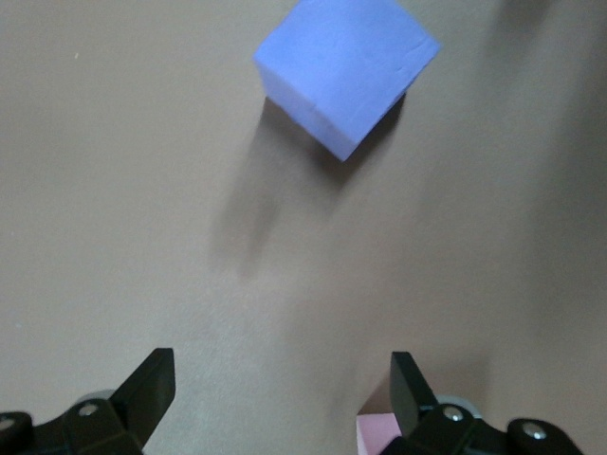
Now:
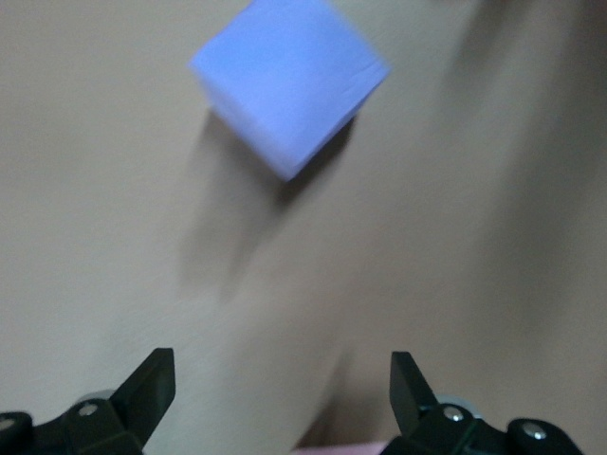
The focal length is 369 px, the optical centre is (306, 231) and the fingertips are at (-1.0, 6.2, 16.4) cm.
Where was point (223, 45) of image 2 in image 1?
[283, 37]
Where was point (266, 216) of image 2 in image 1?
[321, 197]
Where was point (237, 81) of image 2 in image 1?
[296, 70]
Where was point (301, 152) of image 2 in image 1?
[357, 131]
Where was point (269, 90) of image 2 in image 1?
[327, 75]
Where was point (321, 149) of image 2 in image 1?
[375, 128]
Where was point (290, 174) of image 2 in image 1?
[347, 153]
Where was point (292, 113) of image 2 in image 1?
[349, 94]
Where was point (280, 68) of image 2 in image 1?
[336, 54]
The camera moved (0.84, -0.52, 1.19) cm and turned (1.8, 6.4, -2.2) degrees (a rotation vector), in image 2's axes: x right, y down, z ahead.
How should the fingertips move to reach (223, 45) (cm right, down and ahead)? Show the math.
Same point in image 1: (283, 37)
Lens distortion: small
Without the rotation = (283, 37) rotated by (-1.8, -6.4, 2.2) degrees = (249, 48)
Parallax in x = 249 - 223 = 26 px
Pixels from centre = 249 - 306 = -57 px
Depth = (focal length * move right - pixels from centre * move ahead) / parallax = (369 * 0.84 - (-57) * 1.19) / 26 = (309.96 - (-67.83)) / 26 = 377.79 / 26 = 14.5 cm
Right of the camera = (x - centre x) * depth / focal length = (223 - 306) * 14.5 / 369 = -3.3 cm
Down from the camera = (y - centre y) * depth / focal length = (45 - 231) * 14.5 / 369 = -7.3 cm
Offset = (right, down, depth) - fingertips = (-3.3, -7.3, 14.5) - (-1.0, 6.2, 16.4) = (-2.3, -13.5, -1.9) cm
Would the fingertips close on that exact spot? no
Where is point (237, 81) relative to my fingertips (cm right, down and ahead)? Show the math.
Same point in image 1: (296, 70)
Lens distortion: small
Without the rotation = (296, 70) rotated by (-1.8, -6.4, 2.2) degrees = (261, 81)
Parallax in x = 261 - 237 = 24 px
Pixels from centre = 261 - 306 = -45 px
Depth = (focal length * move right - pixels from centre * move ahead) / parallax = (369 * 0.84 - (-45) * 1.19) / 24 = (309.96 - (-53.55)) / 24 = 363.51 / 24 = 15.1 cm
Right of the camera = (x - centre x) * depth / focal length = (237 - 306) * 15.1 / 369 = -2.8 cm
Down from the camera = (y - centre y) * depth / focal length = (81 - 231) * 15.1 / 369 = -6.1 cm
Offset = (right, down, depth) - fingertips = (-2.8, -6.1, 15.1) - (-1.0, 6.2, 16.4) = (-1.8, -12.3, -1.3) cm
Would the fingertips close on that exact spot? no
